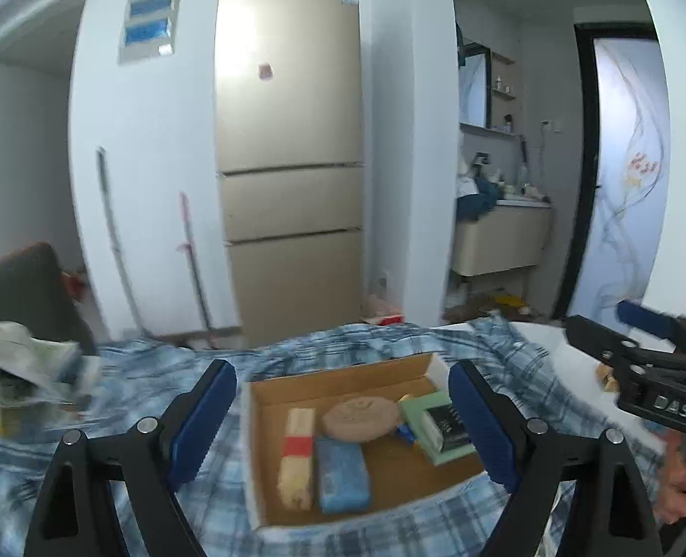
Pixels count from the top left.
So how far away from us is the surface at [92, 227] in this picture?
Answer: Estimated at 1196 mm.
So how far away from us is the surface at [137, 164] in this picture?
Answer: Estimated at 1187 mm.
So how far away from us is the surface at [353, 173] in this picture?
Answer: Estimated at 1053 mm.
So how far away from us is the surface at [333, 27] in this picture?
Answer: Estimated at 802 mm.
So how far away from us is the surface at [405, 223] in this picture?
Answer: Estimated at 1342 mm.
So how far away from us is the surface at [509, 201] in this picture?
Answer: Estimated at 1370 mm.
